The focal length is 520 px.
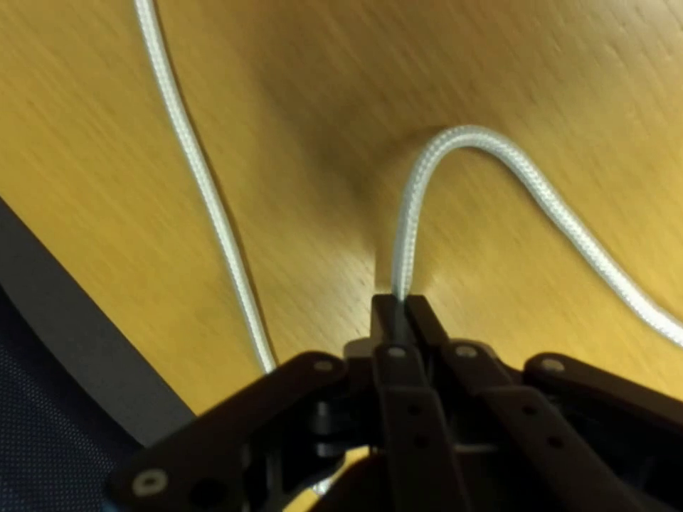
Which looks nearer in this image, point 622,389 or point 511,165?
point 622,389

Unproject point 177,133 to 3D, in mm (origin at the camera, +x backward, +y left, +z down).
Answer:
(-175, 56, -42)

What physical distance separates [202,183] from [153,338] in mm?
76

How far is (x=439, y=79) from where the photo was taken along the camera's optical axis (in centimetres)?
16.5

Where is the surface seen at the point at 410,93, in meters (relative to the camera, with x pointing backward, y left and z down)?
(-0.168, -0.022, -0.052)

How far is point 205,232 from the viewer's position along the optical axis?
194mm

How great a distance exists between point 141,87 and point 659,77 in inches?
6.38

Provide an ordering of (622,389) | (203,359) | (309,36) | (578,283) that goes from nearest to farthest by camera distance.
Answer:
(622,389), (309,36), (578,283), (203,359)

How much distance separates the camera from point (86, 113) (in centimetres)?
18.1

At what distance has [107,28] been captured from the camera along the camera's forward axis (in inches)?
6.64

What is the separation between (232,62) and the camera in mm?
169

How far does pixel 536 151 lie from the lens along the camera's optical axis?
0.171 metres

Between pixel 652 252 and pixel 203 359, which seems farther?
pixel 203 359

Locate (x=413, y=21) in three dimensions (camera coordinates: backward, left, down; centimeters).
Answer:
(-16.0, -2.1, -7.1)

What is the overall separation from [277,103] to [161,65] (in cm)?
4.0

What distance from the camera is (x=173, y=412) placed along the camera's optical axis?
341 mm

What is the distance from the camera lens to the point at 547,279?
0.614 feet

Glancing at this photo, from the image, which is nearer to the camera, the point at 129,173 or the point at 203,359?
the point at 129,173

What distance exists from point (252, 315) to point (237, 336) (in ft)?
0.052

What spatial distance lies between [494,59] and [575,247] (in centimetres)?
6.8

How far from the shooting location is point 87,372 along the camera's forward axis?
339 mm

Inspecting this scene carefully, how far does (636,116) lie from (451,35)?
0.061m

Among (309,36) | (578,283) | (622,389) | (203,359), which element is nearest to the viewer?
(622,389)
